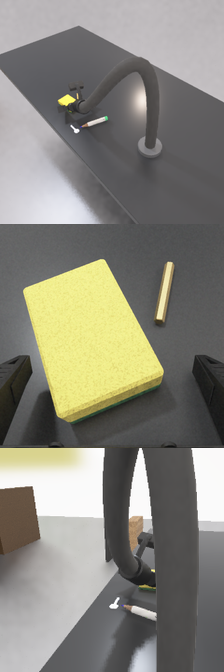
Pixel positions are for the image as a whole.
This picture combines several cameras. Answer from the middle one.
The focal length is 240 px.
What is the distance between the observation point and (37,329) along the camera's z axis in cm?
14.3

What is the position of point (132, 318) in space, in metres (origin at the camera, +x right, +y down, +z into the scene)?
(0.012, -0.010, 0.139)

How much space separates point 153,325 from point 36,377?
85 mm

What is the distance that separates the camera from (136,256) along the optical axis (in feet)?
0.640

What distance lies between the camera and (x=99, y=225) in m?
0.216

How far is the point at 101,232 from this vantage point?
21.2 centimetres

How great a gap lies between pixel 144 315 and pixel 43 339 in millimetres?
70

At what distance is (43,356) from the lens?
134 mm

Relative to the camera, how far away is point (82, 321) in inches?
5.57

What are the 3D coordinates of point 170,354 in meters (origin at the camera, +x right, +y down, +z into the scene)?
(0.037, 0.012, 0.153)

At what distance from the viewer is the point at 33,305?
0.151 metres

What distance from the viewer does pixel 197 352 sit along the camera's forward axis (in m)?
0.152

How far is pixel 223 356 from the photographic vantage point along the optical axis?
0.149 metres

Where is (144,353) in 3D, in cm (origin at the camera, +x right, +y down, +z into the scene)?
(1.7, 0.9, 12.8)

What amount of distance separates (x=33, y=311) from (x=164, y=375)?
9.0 cm
